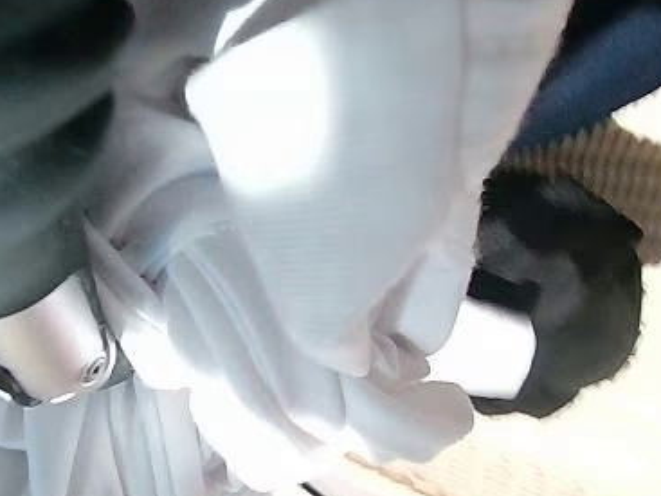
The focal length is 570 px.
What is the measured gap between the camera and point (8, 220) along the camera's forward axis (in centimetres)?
7.2

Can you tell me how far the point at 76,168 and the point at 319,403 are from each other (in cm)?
5.6

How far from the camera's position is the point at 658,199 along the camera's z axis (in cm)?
31.8

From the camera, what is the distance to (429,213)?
0.10m

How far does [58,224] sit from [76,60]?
0.091 ft

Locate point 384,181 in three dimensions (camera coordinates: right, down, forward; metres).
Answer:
(0.008, -0.010, 0.091)

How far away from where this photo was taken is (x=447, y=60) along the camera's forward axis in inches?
3.45

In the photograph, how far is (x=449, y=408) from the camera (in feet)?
0.39

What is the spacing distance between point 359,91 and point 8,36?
0.05 metres

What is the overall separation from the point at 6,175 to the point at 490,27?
0.226 feet

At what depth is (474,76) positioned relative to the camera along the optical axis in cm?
9.5

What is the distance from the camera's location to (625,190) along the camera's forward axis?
0.32 meters

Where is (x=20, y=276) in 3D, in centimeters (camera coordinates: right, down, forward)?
(-4.8, 0.4, 8.1)

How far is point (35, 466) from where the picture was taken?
10.1cm

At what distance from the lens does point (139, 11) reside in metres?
0.09

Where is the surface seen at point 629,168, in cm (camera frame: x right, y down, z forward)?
(14.2, -3.7, 31.5)

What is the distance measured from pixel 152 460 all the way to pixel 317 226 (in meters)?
0.07
